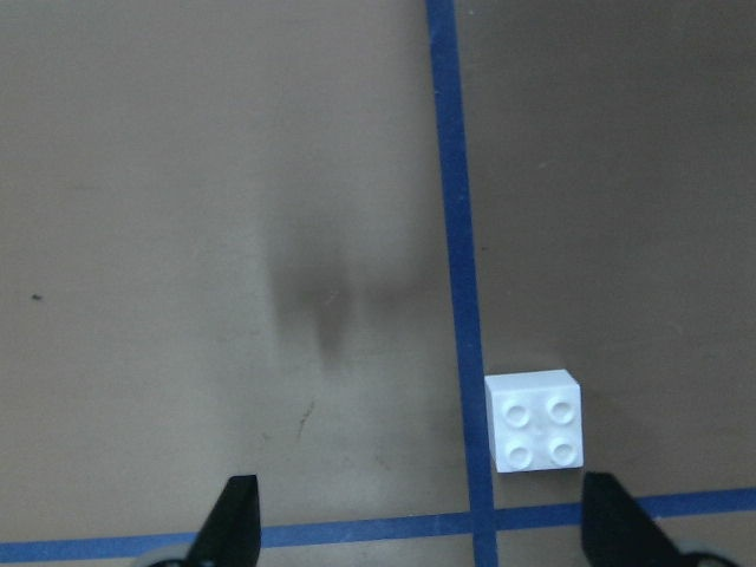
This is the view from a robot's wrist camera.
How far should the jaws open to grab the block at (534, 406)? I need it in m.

0.034

